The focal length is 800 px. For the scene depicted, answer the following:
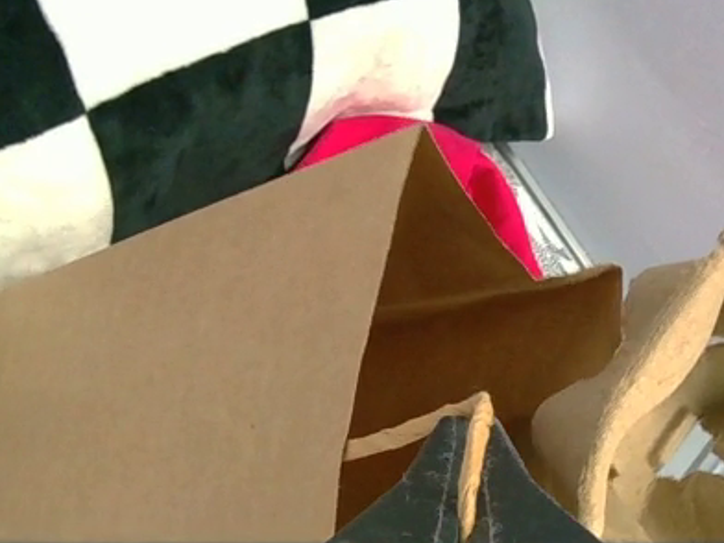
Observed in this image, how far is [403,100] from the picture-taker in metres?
0.623

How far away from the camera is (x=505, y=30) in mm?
655

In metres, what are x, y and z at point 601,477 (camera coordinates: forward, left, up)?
(0.160, -0.050, -0.043)

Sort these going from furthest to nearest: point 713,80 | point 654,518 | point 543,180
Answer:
1. point 543,180
2. point 713,80
3. point 654,518

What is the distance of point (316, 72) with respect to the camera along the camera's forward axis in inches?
20.43

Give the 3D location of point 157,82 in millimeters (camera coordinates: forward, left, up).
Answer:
(438, 103, 97)

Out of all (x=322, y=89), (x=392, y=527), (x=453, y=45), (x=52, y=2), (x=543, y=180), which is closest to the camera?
(x=392, y=527)

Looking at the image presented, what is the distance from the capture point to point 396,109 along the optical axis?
63.0cm

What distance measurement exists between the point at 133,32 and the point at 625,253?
0.554 meters

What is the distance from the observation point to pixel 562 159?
0.817 m

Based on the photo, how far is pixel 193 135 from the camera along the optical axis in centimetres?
47.1

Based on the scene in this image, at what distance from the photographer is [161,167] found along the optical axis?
46.4cm

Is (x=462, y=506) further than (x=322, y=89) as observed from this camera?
No

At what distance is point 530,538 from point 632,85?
71.6 centimetres

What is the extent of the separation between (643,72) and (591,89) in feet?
0.189

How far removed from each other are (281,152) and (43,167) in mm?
191

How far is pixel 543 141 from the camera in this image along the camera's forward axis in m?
0.822

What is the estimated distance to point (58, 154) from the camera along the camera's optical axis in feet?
1.339

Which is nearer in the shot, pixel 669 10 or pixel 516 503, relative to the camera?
pixel 516 503

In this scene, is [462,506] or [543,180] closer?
[462,506]

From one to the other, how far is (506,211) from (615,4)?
23.3 cm

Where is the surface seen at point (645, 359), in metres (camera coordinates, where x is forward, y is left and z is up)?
(0.161, -0.060, -0.018)

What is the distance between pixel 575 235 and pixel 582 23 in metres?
0.220
